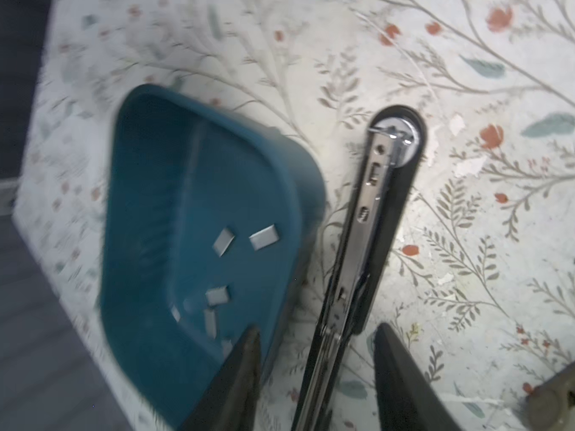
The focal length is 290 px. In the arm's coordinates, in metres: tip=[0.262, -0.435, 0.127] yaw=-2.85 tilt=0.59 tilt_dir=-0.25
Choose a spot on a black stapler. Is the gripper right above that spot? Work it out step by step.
Black stapler: at (384, 204)
Where the gripper would land: (392, 236)
Offset right in the picture ≈ -0.003 m
Offset up in the picture ≈ 0.021 m
Picture right, in the arm's axes = (cos(yaw), sin(yaw)) = (cos(-2.85), sin(-2.85)) = (-0.958, -0.287)
Picture up, in the arm's axes = (-sin(yaw), cos(yaw)) = (0.287, -0.958)
Move = offset right × picture right + offset up × picture up = -0.003 × (-0.958, -0.287) + 0.021 × (0.287, -0.958) = (0.009, -0.019) m
Target = tip + move = (0.262, -0.435) + (0.009, -0.019) = (0.271, -0.454) m
Distance to move = √(0.009² + (-0.019)²) = 0.021 m
Lined up (within 0.02 m)? 0.021 ≥ 0.02, so no
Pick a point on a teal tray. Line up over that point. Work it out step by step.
Teal tray: at (146, 231)
Where the gripper would land: (392, 236)
Offset right in the picture ≈ -0.211 m
Offset up in the picture ≈ -0.023 m
Picture right, in the arm's axes = (cos(yaw), sin(yaw)) = (cos(-2.85), sin(-2.85)) = (-0.958, -0.287)
Picture up, in the arm's axes = (-sin(yaw), cos(yaw)) = (0.287, -0.958)
Move = offset right × picture right + offset up × picture up = -0.211 × (-0.958, -0.287) + (-0.023) × (0.287, -0.958) = (0.196, 0.083) m
Target = tip + move = (0.262, -0.435) + (0.196, 0.083) = (0.458, -0.352) m
Distance to move = √(0.196² + 0.083²) = 0.213 m
Lined up before the move (within 0.02 m)? 0.213 ≥ 0.02, so no
